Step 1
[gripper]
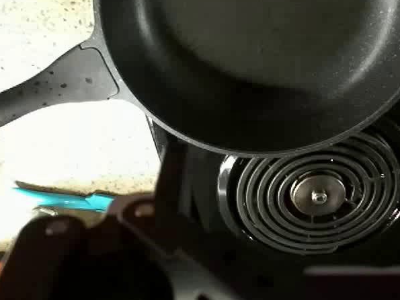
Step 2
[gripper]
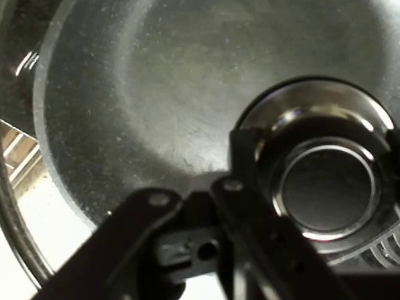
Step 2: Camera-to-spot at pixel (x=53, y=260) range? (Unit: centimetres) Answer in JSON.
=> {"answer_cm": 23.7}
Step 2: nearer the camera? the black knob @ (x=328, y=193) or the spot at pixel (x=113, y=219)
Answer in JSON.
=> {"answer": "spot at pixel (x=113, y=219)"}
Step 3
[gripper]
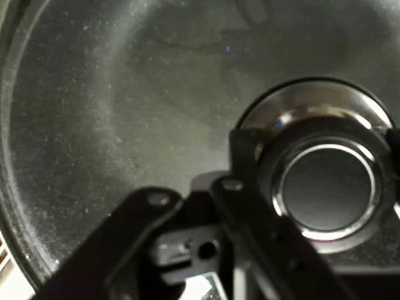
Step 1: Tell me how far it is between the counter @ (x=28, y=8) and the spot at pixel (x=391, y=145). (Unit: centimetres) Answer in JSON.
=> {"answer_cm": 40.4}
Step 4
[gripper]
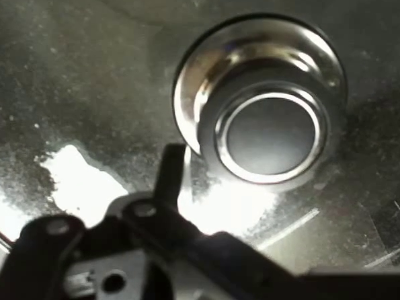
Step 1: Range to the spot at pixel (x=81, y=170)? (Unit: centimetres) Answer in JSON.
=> {"answer_cm": 62.1}
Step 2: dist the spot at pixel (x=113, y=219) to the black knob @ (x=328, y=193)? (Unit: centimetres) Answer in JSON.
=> {"answer_cm": 7.2}
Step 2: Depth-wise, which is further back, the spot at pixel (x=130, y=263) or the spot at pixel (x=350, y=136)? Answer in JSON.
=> {"answer": "spot at pixel (x=350, y=136)"}
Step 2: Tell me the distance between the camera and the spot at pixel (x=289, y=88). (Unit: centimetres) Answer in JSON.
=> {"answer_cm": 16.9}
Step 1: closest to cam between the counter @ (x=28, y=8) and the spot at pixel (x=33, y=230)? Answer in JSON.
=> {"answer": "spot at pixel (x=33, y=230)"}
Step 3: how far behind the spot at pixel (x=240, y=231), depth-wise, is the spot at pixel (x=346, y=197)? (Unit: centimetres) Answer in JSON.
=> {"answer_cm": 6.1}
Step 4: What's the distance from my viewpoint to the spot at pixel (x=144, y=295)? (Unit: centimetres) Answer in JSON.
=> {"answer_cm": 12.1}
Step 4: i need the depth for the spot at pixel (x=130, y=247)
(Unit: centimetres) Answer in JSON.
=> {"answer_cm": 11.4}
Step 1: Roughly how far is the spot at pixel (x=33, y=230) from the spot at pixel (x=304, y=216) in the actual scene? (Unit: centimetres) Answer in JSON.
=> {"answer_cm": 49.6}
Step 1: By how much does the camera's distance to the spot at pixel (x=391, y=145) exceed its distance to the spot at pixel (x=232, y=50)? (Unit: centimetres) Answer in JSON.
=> {"answer_cm": 7.0}
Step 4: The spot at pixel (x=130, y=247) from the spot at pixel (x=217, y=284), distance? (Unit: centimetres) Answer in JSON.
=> {"answer_cm": 3.3}
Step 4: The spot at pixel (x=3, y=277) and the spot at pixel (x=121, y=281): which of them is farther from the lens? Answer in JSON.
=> {"answer": "spot at pixel (x=121, y=281)"}
